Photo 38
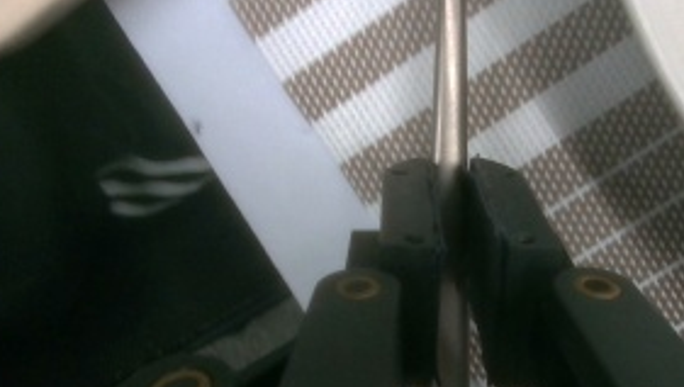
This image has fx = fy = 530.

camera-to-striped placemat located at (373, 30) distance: 11.5 cm.
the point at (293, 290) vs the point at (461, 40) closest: The point at (461, 40).
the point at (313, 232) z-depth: 12.3 cm.
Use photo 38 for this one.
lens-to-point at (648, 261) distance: 11.4 cm.
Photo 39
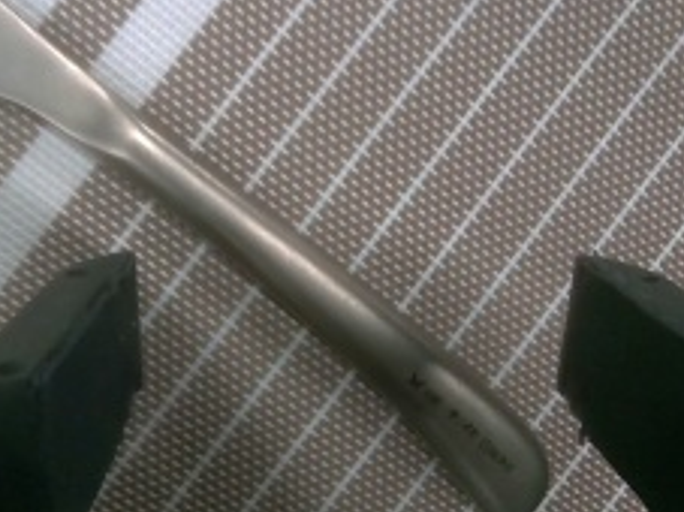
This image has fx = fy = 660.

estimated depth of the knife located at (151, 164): 11.7 cm.
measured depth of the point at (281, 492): 13.1 cm.
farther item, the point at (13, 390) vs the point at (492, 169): The point at (492, 169).
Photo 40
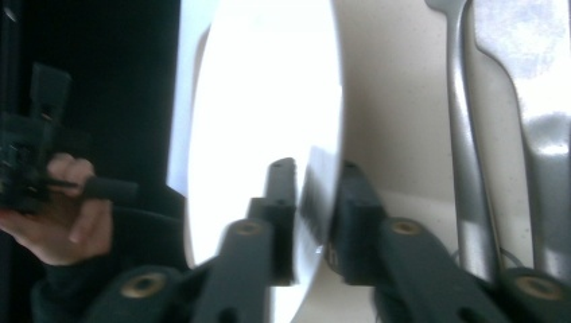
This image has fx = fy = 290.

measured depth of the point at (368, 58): 13.5 cm.
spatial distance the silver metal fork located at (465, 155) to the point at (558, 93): 2.9 cm.
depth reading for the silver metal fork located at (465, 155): 9.9 cm.
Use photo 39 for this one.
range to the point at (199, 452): 12.7 cm.
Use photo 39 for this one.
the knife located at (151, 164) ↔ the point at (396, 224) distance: 4.9 cm.
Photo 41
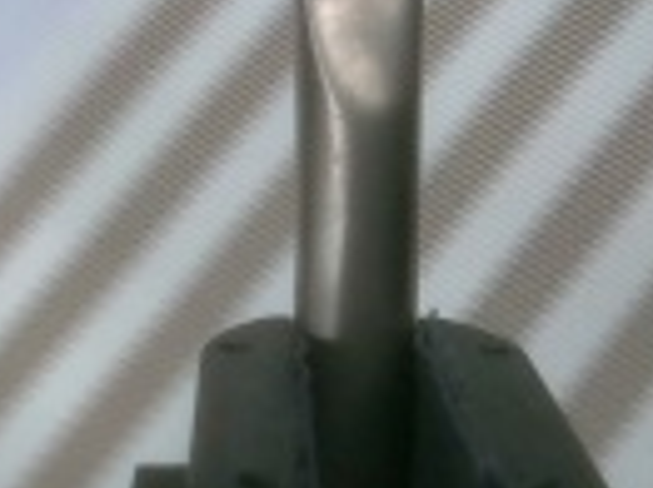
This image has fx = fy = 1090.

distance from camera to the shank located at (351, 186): 8.2 cm.
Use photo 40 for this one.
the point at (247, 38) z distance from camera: 20.7 cm.
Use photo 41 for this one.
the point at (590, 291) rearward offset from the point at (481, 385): 11.3 cm.
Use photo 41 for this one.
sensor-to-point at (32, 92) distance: 22.0 cm.
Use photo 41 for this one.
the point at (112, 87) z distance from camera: 21.9 cm.
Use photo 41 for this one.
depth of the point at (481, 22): 21.6 cm.
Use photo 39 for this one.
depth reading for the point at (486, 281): 13.7 cm.
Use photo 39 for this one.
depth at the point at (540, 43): 13.4 cm.
